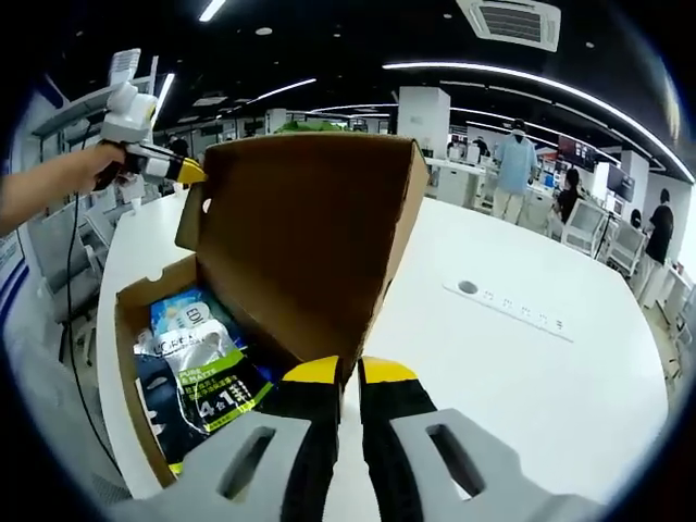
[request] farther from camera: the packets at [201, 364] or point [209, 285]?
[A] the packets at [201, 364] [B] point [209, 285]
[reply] [B]
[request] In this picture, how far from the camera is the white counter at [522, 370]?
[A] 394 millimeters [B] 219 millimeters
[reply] [B]
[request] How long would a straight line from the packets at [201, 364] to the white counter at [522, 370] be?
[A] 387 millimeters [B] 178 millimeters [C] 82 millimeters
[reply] [A]
